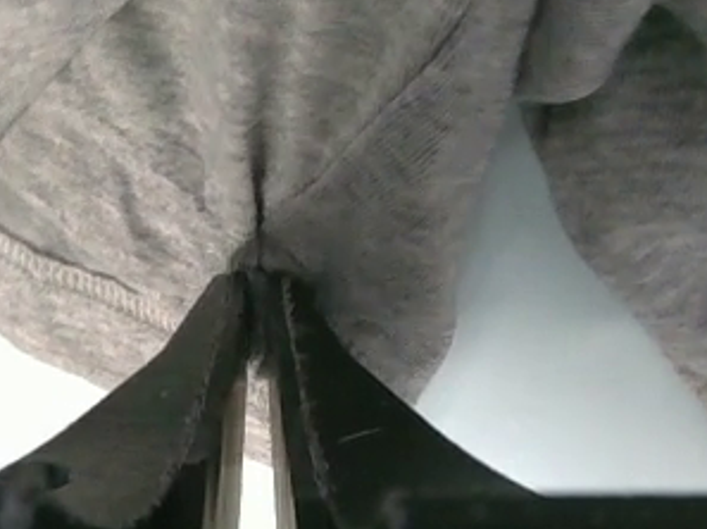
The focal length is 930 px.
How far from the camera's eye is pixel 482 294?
0.468 feet

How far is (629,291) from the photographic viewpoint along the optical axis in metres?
0.127

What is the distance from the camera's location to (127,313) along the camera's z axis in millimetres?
150

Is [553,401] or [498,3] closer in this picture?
[498,3]

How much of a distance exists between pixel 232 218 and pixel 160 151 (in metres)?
0.015

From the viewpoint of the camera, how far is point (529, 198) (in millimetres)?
134

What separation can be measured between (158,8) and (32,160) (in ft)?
0.117

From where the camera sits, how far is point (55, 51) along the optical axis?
0.435 ft

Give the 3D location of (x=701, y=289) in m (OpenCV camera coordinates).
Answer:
(0.043, 0.003, 0.122)

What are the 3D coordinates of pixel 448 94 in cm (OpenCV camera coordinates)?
(1.1, -2.2, 11.8)

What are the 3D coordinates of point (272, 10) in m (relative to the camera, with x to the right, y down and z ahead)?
(-0.011, -0.033, 0.118)

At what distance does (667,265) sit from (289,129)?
0.169 feet

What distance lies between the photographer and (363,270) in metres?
0.134

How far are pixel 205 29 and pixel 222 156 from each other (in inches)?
0.68

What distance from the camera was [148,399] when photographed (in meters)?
0.089

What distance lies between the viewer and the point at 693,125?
115 millimetres

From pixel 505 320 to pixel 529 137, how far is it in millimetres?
29

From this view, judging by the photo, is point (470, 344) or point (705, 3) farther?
point (470, 344)

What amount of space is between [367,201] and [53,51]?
0.051m

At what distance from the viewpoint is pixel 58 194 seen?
14.6 cm
